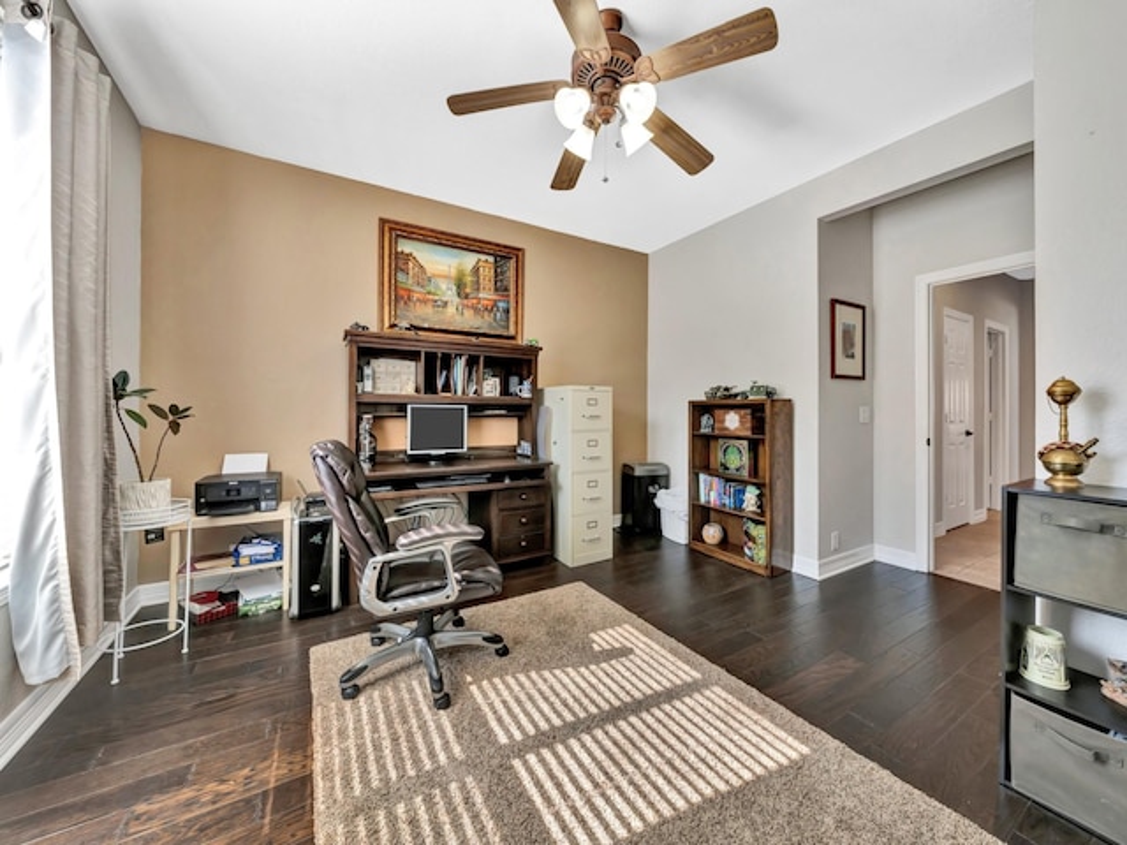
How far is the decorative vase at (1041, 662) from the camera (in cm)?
133.6
